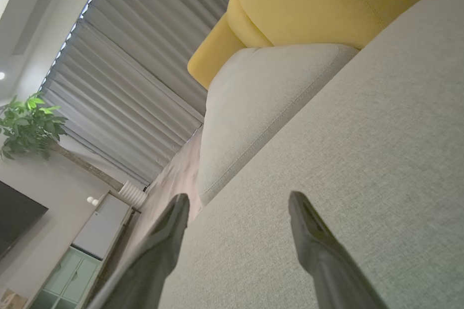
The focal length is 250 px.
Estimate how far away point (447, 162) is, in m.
0.17
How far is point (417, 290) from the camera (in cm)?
13.8
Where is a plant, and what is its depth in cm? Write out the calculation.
Pixel: (31, 126)
Edge pixels: (29, 153), (30, 95)
Span in pixels = √((30 - 29)² + (153 - 95)²) = 58 px
Real span ≈ 69.1 cm
Distance from the camera = focal length · real span / span in pixels = 250 · 69.1 / 58 = 297.8 cm
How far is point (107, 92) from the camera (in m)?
3.46
